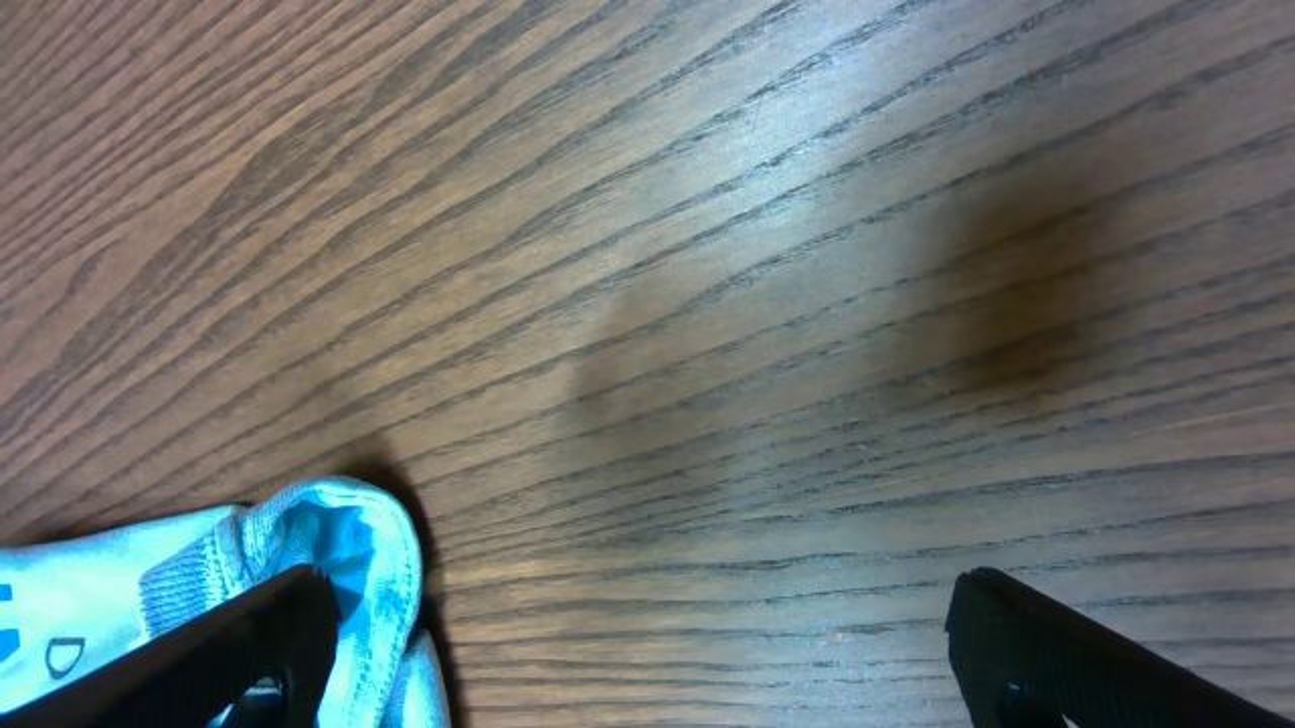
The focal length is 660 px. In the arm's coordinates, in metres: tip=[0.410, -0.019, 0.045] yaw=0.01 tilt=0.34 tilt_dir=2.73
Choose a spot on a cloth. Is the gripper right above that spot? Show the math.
Cloth: at (102, 589)
Spot straight below the gripper: (718, 455)
Offset right in the image ≈ -0.203 m
Offset up in the image ≈ -0.074 m
Image right, in the arm's axes = (cos(yaw), sin(yaw)) = (cos(0.01), sin(0.01)) = (1.000, 0.010)
Image up, in the arm's axes = (-sin(yaw), cos(yaw)) = (-0.010, 1.000)
Move = offset right · image right + offset up · image up = -0.203 · (1.000, 0.010) + (-0.074) · (-0.010, 1.000) = (-0.202, -0.076) m
New position = tip + move = (0.410, -0.019) + (-0.202, -0.076) = (0.208, -0.095) m
Distance to move = √((-0.202)² + (-0.076)²) = 0.216 m
Lined up (within 0.02 m)? 0.216 ≥ 0.02, so no
